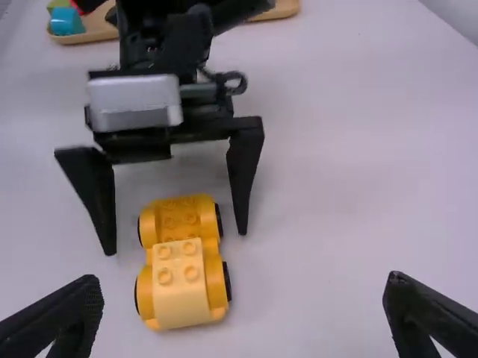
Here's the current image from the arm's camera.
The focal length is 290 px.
Question: Would the gripper have to move left or right to meet the yellow assembly at (183,286)?
Answer: left

Question: The yellow assembly at (183,286) is how far from the camera? I need it in cm. Round it.
Answer: 17 centimeters

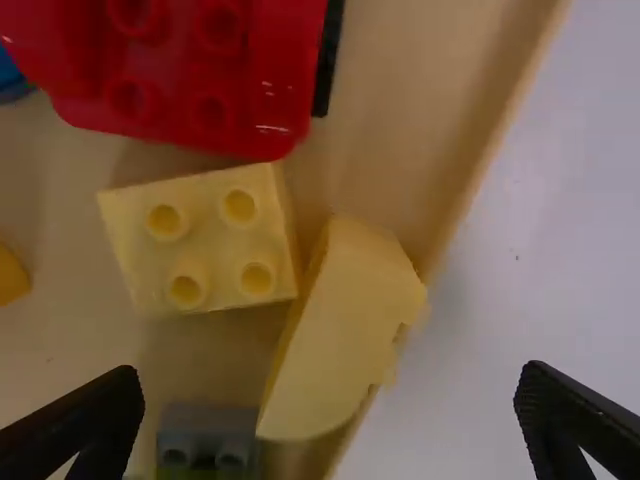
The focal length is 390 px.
Question: Would the gripper have to move left or right to meet the yellow block at (14,279)?
Answer: left

Question: The square pale-yellow plastic block at (203,242) is how far from the camera? I need it in cm. Round it.
Answer: 9 centimeters

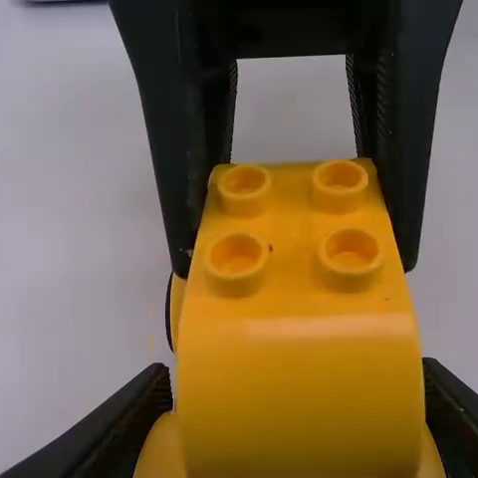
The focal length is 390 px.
Question: The yellow block at (300,380) is how far from the camera? I need it in cm. Round it.
Answer: 5 centimeters

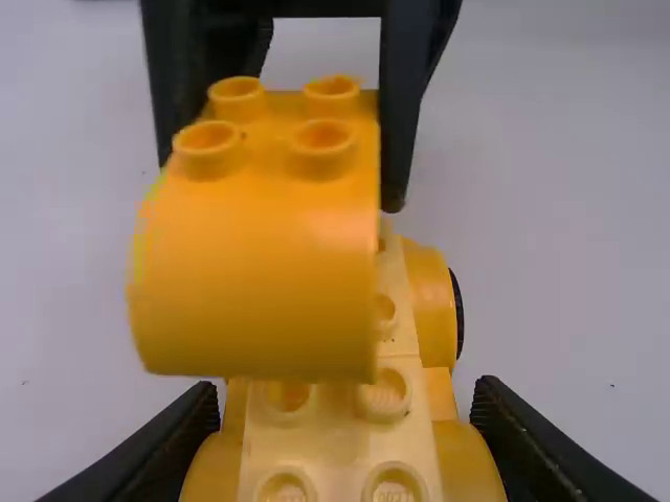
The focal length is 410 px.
Question: The yellow block at (252,284) is how far from the camera? I need it in cm. Round it.
Answer: 5 centimeters

